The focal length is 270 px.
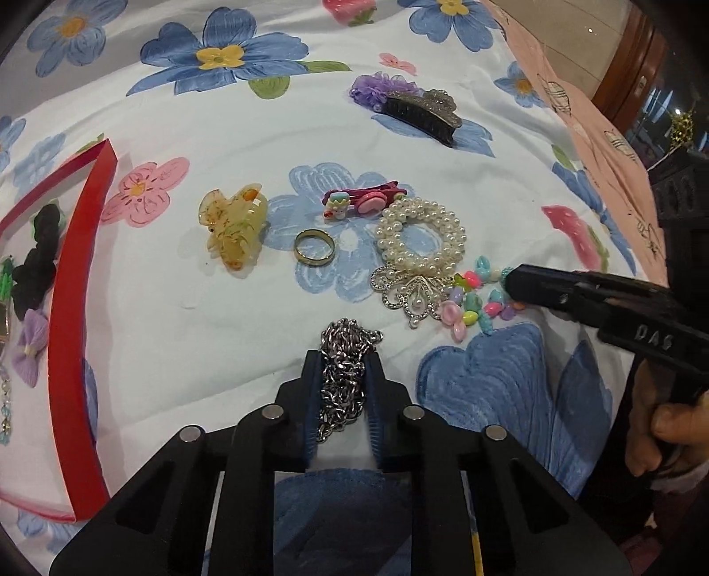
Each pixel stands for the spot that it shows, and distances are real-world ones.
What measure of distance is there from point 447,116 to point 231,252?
0.809 feet

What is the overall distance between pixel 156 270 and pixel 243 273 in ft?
0.181

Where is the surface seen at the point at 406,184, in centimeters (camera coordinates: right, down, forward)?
(4.8, -8.1, 19.2)

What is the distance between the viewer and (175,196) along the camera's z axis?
0.158m

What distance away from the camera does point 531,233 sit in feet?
0.614

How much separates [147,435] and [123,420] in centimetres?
1.6

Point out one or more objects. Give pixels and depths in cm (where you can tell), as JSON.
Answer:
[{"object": "silver chain", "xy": [345, 368]}, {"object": "black scrunchie", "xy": [37, 262]}, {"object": "pink hair clip", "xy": [363, 202], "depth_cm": 16.4}, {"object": "bead bracelet", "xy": [469, 301]}, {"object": "red-rimmed tray", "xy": [73, 337]}, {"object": "lilac bow", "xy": [31, 346]}]

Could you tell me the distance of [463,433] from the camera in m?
0.071

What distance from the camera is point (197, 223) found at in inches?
5.88

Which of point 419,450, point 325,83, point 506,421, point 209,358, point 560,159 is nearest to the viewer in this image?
point 419,450

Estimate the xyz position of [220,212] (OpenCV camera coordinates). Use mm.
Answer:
(-64, -42, 130)

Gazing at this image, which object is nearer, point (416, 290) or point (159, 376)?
point (159, 376)

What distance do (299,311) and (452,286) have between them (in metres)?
0.085

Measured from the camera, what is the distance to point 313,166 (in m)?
0.184

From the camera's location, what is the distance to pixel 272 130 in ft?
0.661

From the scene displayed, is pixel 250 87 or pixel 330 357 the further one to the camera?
pixel 250 87

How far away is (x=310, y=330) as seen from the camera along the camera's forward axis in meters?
0.128

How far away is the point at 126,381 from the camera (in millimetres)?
98
